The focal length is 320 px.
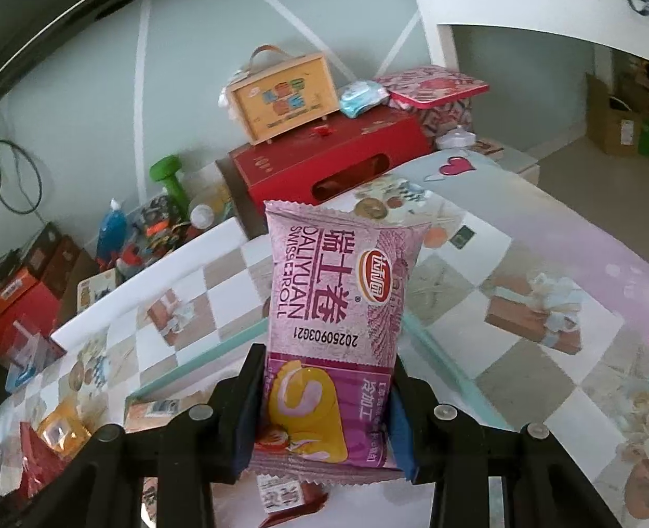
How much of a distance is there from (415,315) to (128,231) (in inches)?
24.52

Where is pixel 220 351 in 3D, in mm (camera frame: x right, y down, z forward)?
(-102, 86, 293)

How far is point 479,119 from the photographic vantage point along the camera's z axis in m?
0.85

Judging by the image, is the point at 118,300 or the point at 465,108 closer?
the point at 118,300

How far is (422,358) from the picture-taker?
24.4cm

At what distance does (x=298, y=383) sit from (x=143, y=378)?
32.8 cm

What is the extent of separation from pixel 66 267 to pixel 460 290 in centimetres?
75.5

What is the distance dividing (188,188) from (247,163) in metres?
0.19

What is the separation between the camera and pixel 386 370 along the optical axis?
0.09 metres

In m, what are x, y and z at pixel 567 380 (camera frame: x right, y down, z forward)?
(0.185, 0.087, 0.179)

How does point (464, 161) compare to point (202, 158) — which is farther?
point (202, 158)

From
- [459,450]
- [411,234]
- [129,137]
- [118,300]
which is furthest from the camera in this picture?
[129,137]

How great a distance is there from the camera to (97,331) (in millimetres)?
414

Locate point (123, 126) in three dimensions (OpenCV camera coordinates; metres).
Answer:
(-0.427, -0.296, 0.540)

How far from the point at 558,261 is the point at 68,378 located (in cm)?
64.9

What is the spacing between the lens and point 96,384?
33.0cm

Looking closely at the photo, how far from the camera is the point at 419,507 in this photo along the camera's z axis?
163 mm

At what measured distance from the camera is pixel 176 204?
62.7cm

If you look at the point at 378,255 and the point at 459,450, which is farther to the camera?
the point at 378,255

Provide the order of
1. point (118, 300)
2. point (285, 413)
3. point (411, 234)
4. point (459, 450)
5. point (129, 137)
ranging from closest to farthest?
point (459, 450) → point (285, 413) → point (411, 234) → point (118, 300) → point (129, 137)

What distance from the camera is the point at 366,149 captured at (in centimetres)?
51.6

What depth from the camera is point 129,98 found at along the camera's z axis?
1.681 feet

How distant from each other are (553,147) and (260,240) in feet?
4.45
